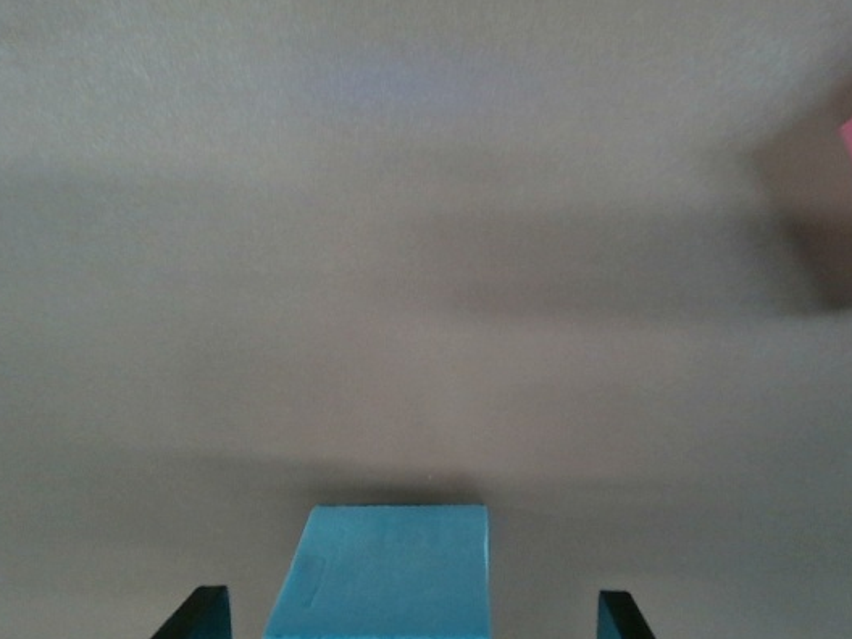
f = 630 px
Query: What left-right and up-down translation of the end effector aligns it with the blue block near (384, 633), leaving depth alone?
Result: That's 8mm left and 2mm down.
